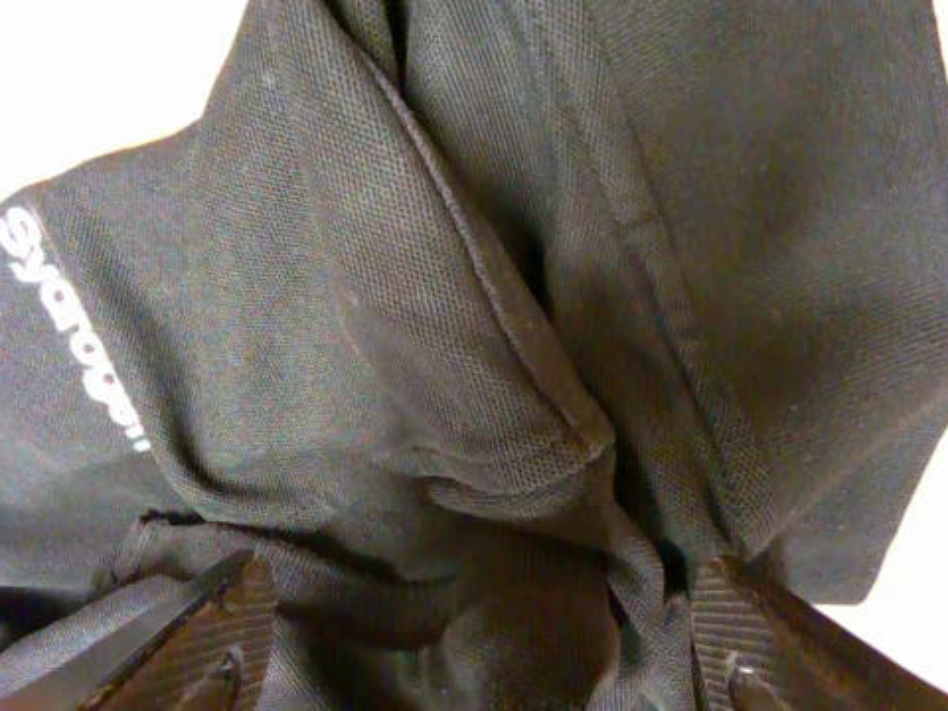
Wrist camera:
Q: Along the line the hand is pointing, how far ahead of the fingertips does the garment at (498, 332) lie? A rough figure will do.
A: around 3 cm
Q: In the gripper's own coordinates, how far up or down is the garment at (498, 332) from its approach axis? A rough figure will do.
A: up 3 cm
